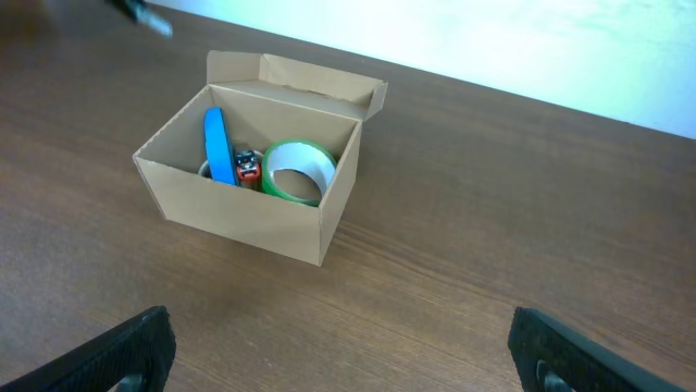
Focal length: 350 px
If the gripper moved a little to the right in this view, would it get closer to the tape roll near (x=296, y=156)? Answer: no
From the camera's view, does the tape roll add to the count of things on the gripper's right side? Answer: no
